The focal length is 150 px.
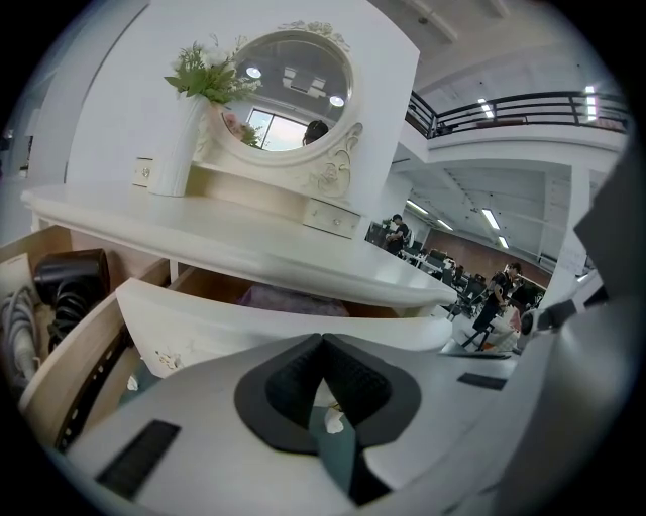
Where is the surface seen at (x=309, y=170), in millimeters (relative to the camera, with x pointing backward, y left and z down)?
(-465, 37, -277)

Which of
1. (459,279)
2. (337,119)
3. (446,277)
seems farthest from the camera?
(459,279)

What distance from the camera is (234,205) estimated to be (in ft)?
1.221

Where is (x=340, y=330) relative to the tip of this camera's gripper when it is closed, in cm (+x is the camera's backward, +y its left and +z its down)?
(-1.1, -0.9, 1.1)

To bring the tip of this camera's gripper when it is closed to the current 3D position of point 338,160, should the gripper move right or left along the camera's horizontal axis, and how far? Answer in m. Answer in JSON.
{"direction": "right", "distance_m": 0.054}

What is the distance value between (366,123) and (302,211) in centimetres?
43.4

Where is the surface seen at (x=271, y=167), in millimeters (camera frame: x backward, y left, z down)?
(-430, 157, -275)

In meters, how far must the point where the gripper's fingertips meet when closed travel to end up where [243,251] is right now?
0.098

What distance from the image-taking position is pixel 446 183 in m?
2.647

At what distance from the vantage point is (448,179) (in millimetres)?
2528

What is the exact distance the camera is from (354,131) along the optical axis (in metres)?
0.447

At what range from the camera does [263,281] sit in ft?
0.451

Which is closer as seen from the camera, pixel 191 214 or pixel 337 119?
pixel 191 214

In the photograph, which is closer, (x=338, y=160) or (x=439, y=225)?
(x=338, y=160)

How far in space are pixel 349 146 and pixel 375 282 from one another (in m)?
0.513

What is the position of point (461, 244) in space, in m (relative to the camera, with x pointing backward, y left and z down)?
(-4.350, -5.110, -0.368)

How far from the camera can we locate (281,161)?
16.92 inches

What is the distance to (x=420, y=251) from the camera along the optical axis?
5054 millimetres

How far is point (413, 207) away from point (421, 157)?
247.3 cm

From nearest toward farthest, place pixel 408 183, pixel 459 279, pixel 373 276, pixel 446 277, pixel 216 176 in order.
pixel 373 276 → pixel 216 176 → pixel 446 277 → pixel 408 183 → pixel 459 279

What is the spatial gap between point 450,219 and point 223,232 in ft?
21.976

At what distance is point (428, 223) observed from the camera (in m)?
4.728

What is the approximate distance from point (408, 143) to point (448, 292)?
2.904 metres

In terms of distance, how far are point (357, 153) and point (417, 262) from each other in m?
5.737

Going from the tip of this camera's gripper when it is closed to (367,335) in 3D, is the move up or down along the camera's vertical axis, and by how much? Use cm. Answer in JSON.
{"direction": "down", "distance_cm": 2.0}

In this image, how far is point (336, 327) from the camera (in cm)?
12.2

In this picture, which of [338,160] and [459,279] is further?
[459,279]
